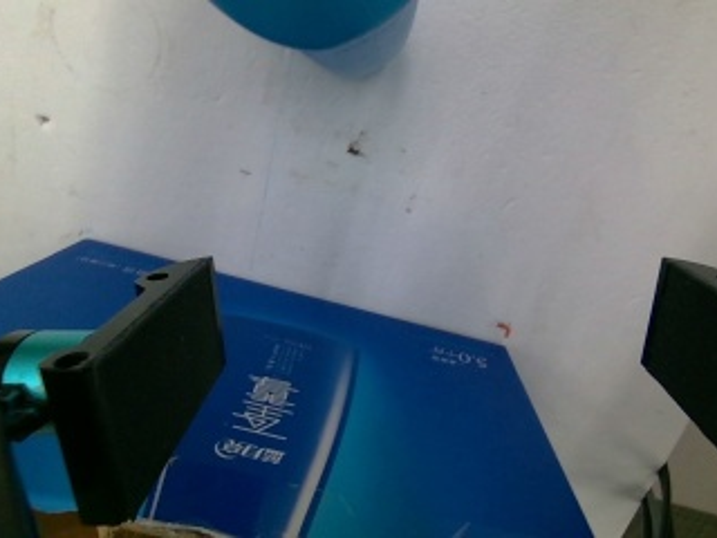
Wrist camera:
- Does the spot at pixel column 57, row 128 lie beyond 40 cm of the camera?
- No.
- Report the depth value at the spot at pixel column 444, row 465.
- Roughly 17.6 cm.
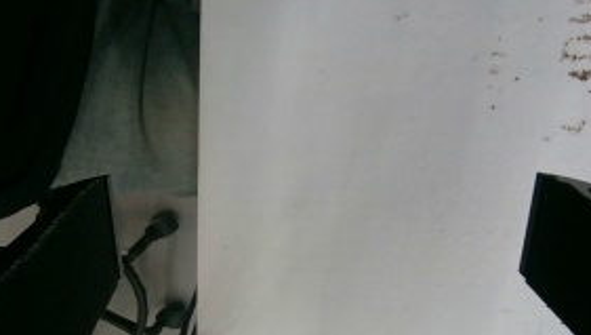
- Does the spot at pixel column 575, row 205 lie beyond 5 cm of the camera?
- Yes.
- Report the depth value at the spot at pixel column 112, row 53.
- Roughly 36.6 cm.
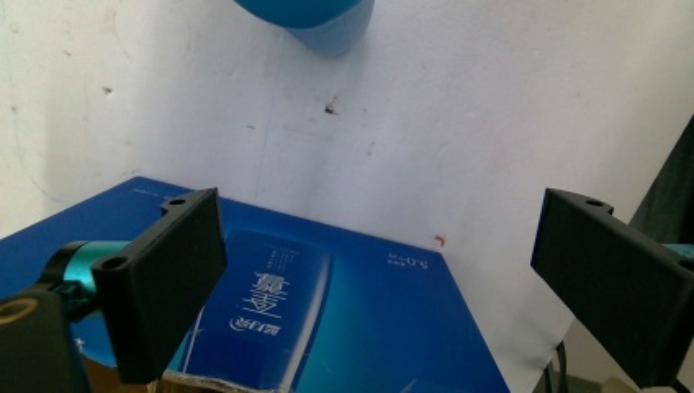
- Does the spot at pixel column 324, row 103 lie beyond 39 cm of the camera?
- No.
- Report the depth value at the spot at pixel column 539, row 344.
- Roughly 32.9 cm.
